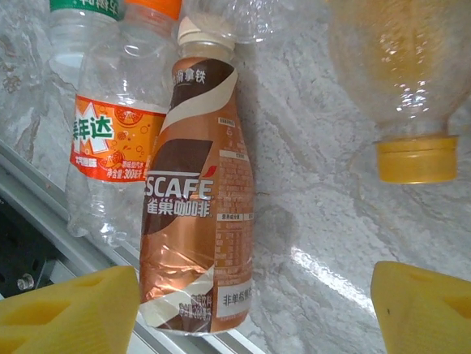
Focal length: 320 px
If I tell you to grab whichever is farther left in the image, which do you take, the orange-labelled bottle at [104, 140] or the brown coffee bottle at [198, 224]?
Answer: The orange-labelled bottle.
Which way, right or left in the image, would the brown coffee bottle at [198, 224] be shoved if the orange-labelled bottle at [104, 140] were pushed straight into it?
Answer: Right.
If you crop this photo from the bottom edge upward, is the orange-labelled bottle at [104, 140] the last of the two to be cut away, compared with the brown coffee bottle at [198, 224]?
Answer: Yes.
